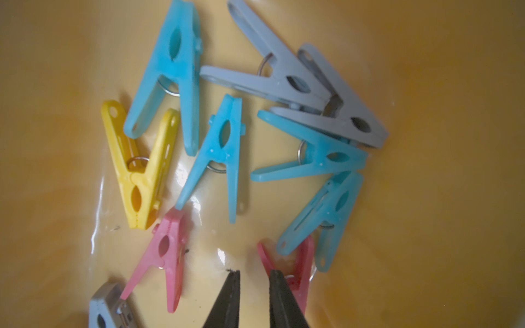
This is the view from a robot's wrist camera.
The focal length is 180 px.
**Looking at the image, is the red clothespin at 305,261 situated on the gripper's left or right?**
Right

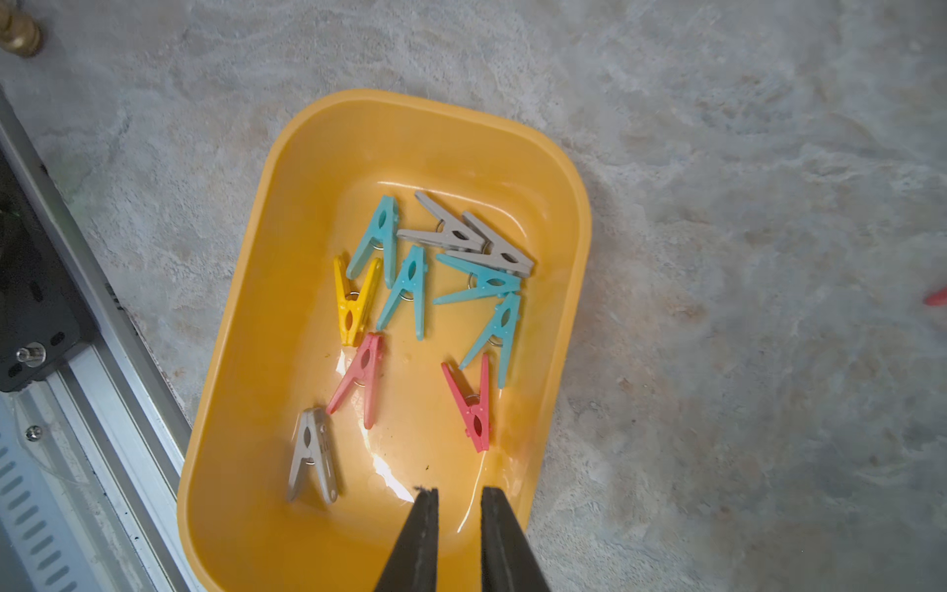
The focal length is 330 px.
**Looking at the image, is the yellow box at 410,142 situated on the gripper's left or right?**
Left

